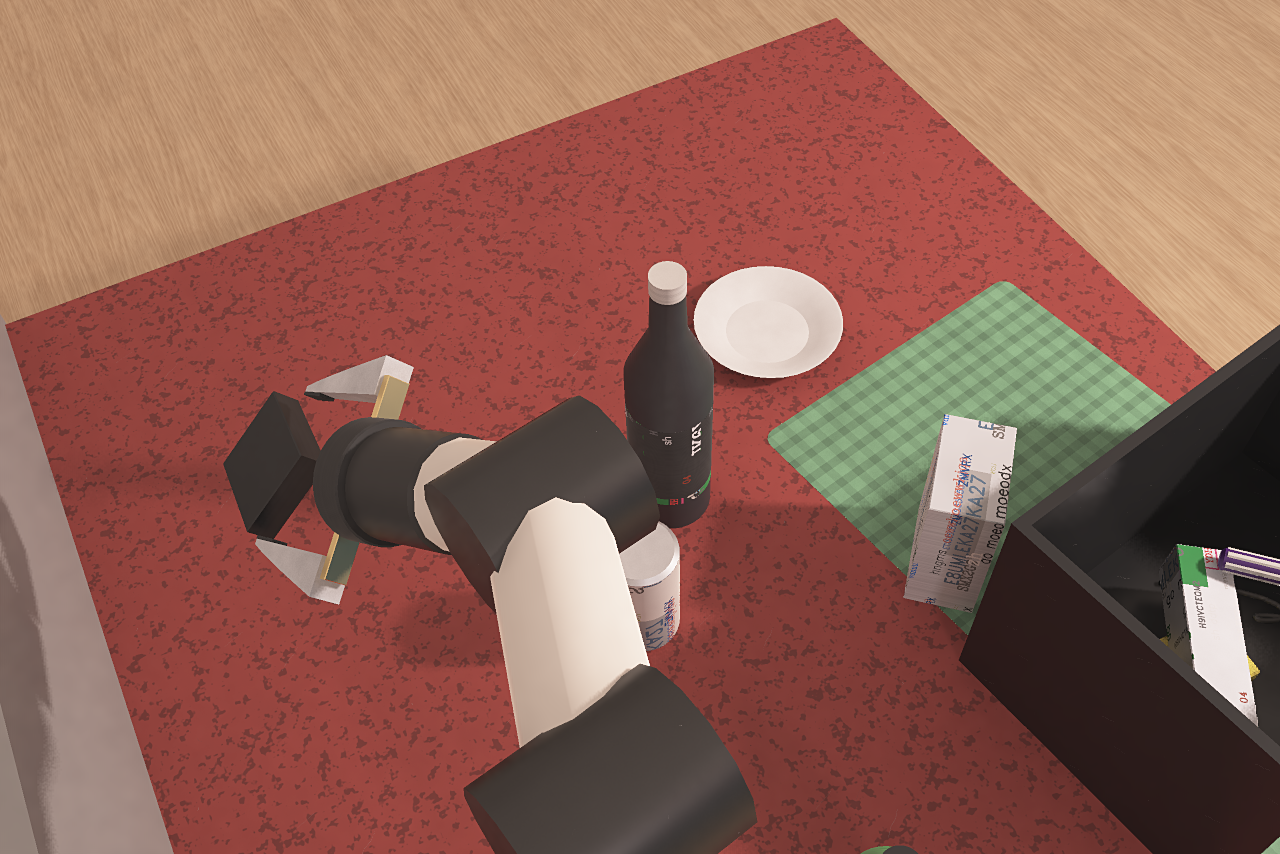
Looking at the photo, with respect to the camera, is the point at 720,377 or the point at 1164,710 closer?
the point at 1164,710

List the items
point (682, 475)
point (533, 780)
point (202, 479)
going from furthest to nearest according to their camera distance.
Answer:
point (202, 479)
point (682, 475)
point (533, 780)

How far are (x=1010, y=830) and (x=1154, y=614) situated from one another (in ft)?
0.810

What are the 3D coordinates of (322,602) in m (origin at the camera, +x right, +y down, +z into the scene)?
(-0.288, 0.159, 1.150)

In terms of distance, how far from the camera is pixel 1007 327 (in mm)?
1325

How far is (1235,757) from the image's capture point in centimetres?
84.5

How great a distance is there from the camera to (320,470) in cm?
74.6

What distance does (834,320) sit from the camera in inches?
51.72

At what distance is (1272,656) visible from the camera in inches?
42.94

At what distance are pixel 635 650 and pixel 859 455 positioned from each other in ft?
2.307

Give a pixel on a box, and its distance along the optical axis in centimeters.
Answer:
(961,512), 101.7 centimeters

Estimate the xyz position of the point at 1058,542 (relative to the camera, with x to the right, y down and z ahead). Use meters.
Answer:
(0.331, 0.091, 1.005)

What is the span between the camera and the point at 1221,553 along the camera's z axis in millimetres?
1054

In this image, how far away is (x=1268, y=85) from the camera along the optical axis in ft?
8.411

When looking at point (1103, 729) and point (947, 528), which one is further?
point (947, 528)

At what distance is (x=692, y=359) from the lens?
1027 mm

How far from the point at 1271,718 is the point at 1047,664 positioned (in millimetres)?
231

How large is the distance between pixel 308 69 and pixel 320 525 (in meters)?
1.747
